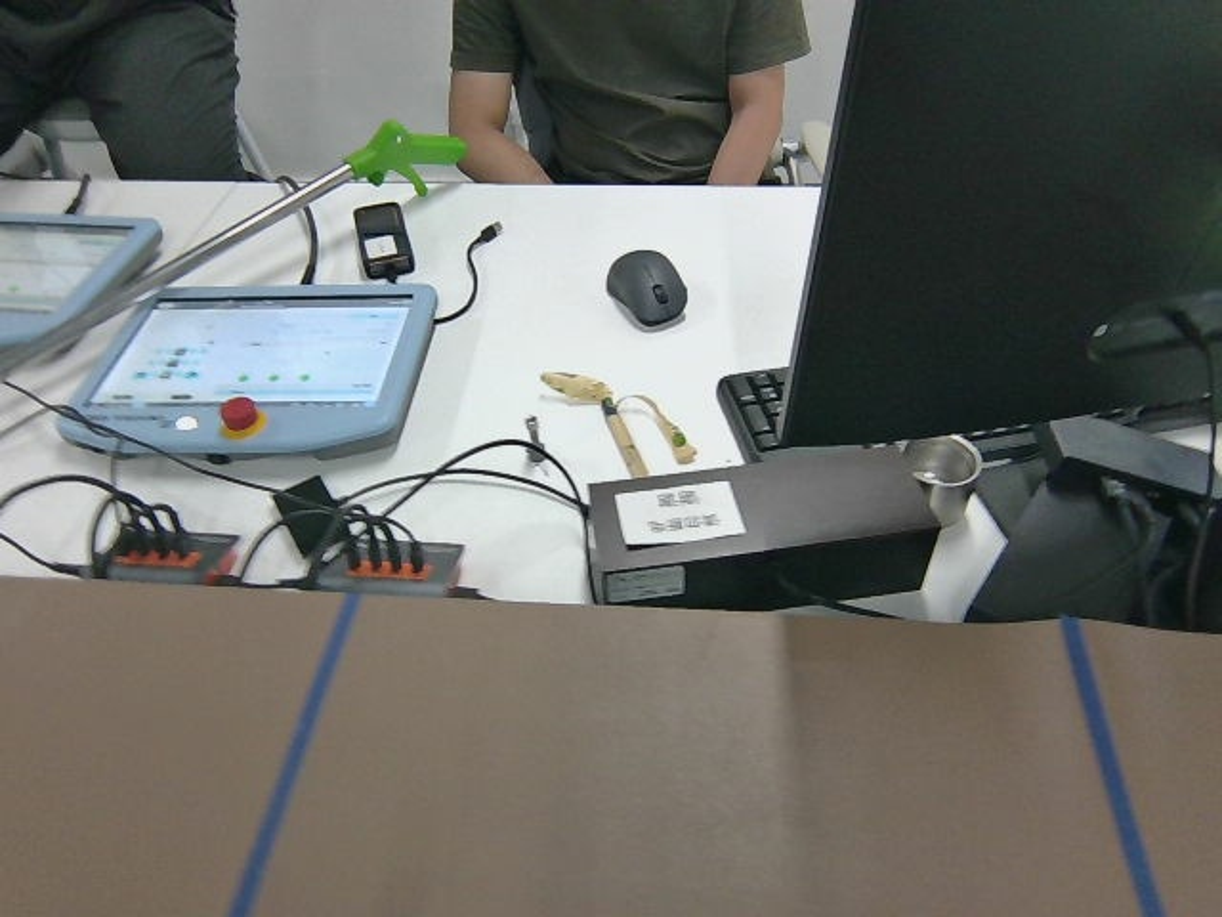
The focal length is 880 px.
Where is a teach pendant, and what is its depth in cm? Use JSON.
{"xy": [249, 363], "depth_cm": 79.6}
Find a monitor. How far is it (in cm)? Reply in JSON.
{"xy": [1032, 213], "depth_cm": 43.1}
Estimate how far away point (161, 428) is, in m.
0.736
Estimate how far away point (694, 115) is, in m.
1.274
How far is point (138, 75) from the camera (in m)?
1.262
